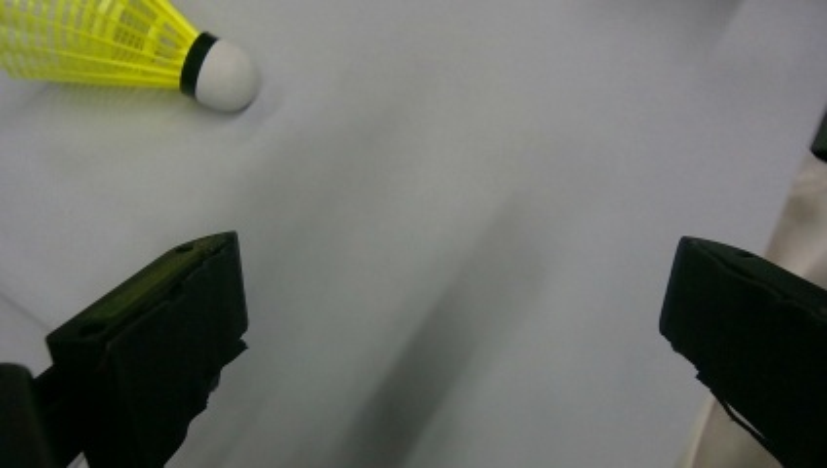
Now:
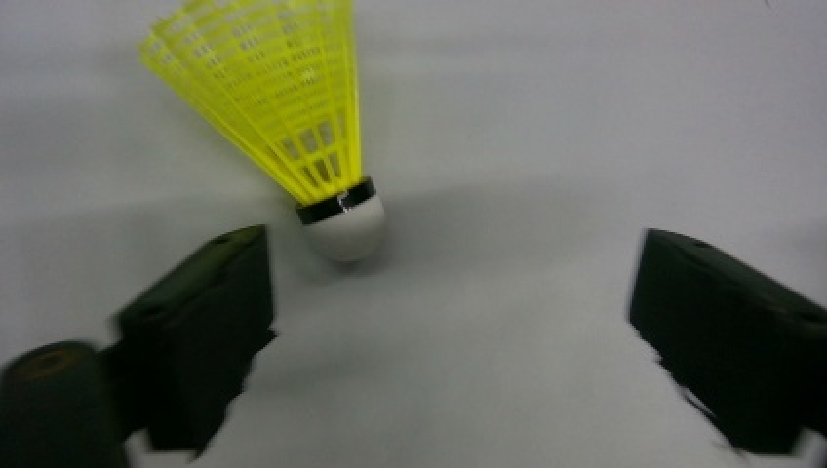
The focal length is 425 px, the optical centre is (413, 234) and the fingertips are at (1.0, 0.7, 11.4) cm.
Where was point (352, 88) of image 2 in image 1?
out of view
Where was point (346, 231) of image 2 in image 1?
[224, 79]
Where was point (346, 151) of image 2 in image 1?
[170, 16]
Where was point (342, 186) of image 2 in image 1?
[190, 43]
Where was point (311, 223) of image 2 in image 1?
[195, 86]
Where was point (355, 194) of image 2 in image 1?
[203, 40]
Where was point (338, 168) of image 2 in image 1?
[177, 32]
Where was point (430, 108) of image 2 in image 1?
out of view
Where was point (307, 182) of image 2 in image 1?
[166, 58]
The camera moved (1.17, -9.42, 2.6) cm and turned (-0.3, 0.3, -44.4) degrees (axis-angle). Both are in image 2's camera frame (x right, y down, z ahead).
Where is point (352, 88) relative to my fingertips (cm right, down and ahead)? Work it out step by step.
In image 1: out of view, so can't triangulate
Depth ≈ 12.4 cm
Right of the camera = (x - centre x) * depth / focal length = (352 - 413) * 12.4 / 425 = -1.8 cm
Down from the camera = (y - centre y) * depth / focal length = (88 - 234) * 12.4 / 425 = -4.3 cm
From the fingertips = (right, down, depth) - fingertips = (-1.8, -4.3, 12.4) - (1.0, 0.7, 11.4) = (-2.8, -5.0, 1.0) cm
Would closing now pinch that exact spot? no
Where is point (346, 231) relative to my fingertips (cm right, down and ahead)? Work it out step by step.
In image 1: (224, 79)
Lens distortion: small
With the camera's turn undone = (224, 79) rotated by (0.3, -0.3, 44.4) degrees = (385, -13)
Parallax in y = -13 - 231 = -244 px
Pixels from centre = -13 - 234 = -247 px
Depth = (focal length * move down - pixels from centre * move ahead) / parallax = (425 * (-9.42) - (-247) * 2.6) / (-244) = (-4003.5 - (-642.2)) / (-244) = -3361.3 / (-244) = 13.8 cm
Right of the camera = (x - centre x) * depth / focal length = (346 - 413) * 13.8 / 425 = -2.2 cm
Down from the camera = (y - centre y) * depth / focal length = (231 - 234) * 13.8 / 425 = -0.1 cm
From the fingertips = (right, down, depth) - fingertips = (-2.2, -0.1, 13.8) - (1.0, 0.7, 11.4) = (-3.2, -0.8, 2.4) cm
Would closing now pinch that exact spot? no
